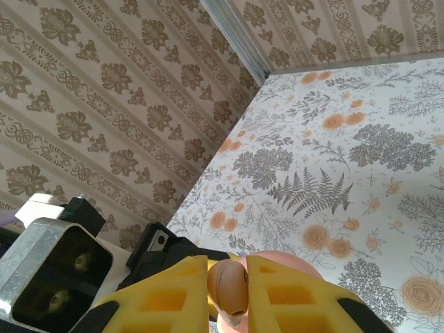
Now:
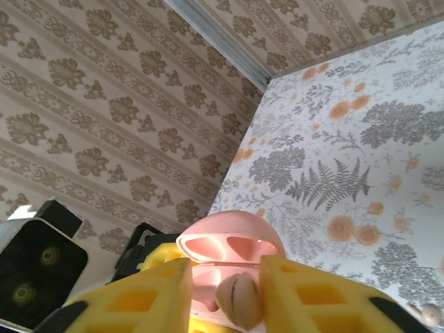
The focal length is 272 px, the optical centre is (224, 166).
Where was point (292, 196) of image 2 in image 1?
[273, 197]
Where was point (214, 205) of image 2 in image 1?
[193, 191]
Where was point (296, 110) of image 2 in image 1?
[291, 112]
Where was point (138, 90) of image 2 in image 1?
[134, 59]
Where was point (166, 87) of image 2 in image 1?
[163, 62]
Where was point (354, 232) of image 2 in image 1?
[328, 243]
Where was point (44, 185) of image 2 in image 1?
[18, 142]
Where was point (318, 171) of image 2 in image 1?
[302, 178]
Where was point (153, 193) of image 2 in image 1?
[133, 168]
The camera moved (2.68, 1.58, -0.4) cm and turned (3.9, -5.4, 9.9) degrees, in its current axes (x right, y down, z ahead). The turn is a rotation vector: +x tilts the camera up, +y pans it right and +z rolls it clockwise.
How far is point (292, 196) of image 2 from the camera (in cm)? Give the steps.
In image 1: (273, 197)
Lens distortion: small
Corrected for the turn = (273, 197) rotated by (-3.9, 5.4, -9.9) degrees = (307, 205)
Disparity in x = 307 - 292 = 15 px
Pixels from centre = 307 - 224 = 83 px
Depth = (focal length * move right - pixels from centre * move ahead) / disparity = (272 * 2.68 - 83 * (-0.4)) / 15 = (728.96 - (-33.2)) / 15 = 762.16 / 15 = 50.8 cm
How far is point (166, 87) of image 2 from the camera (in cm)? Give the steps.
In image 1: (163, 62)
Lens distortion: small
Corrected for the turn = (163, 62) rotated by (-3.9, 5.4, -9.9) degrees = (176, 94)
Disparity in x = 176 - 166 = 10 px
Pixels from centre = 176 - 224 = -48 px
Depth = (focal length * move right - pixels from centre * move ahead) / disparity = (272 * 2.68 - (-48) * (-0.4)) / 10 = (728.96 - 19.2) / 10 = 709.76 / 10 = 71.0 cm
